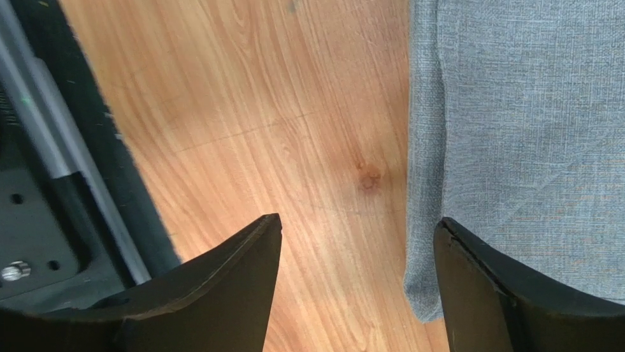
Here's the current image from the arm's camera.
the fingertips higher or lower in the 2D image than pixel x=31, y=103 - lower
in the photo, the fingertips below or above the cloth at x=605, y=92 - below
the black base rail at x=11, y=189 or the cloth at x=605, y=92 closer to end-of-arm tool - the cloth
